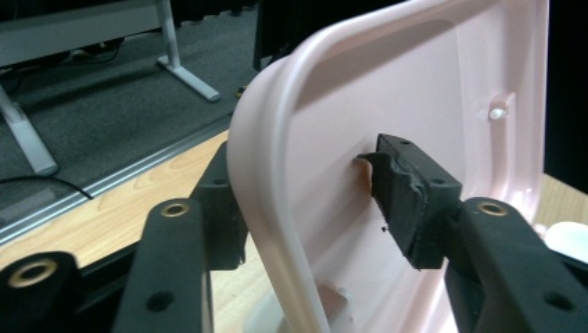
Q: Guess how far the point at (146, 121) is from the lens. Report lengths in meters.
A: 1.416 meters
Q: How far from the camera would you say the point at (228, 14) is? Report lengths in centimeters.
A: 241.3 centimeters
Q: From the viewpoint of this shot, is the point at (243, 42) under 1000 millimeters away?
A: nope
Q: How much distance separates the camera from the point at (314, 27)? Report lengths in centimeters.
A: 130.5 centimeters
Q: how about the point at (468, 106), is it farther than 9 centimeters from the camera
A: yep
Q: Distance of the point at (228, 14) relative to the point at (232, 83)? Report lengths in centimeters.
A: 104.5 centimeters
